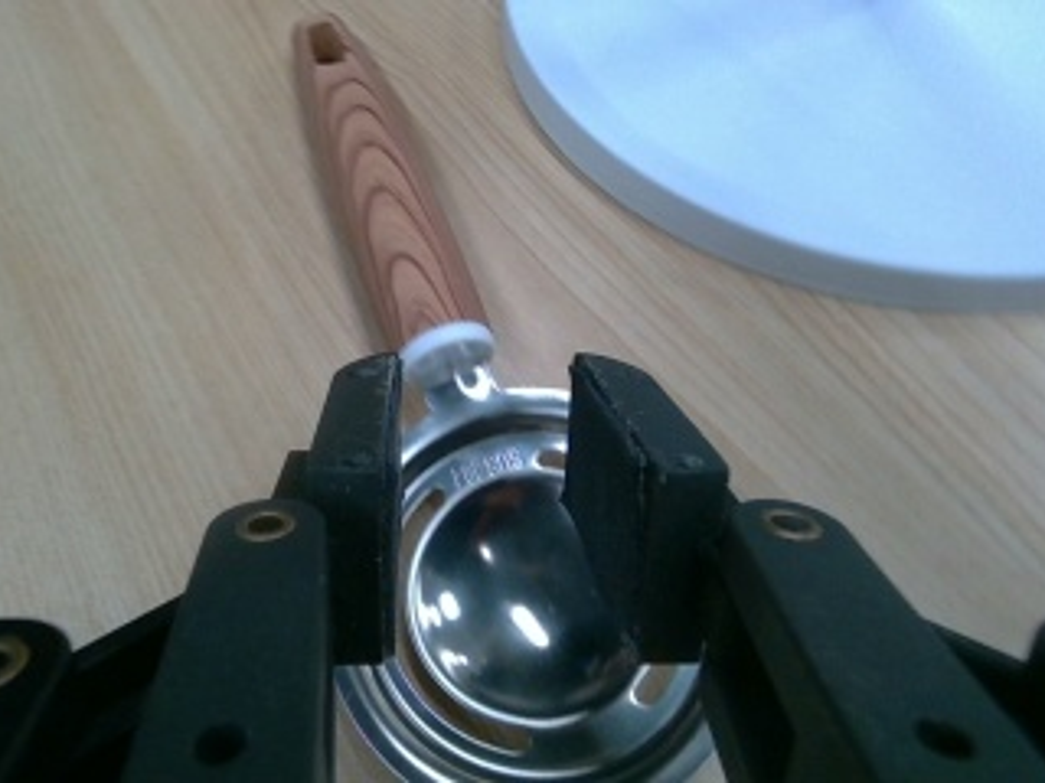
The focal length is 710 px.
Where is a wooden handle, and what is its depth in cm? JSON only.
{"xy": [393, 220], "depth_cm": 15.6}
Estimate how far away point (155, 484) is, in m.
0.148
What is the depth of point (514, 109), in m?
0.191
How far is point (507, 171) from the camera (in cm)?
18.1
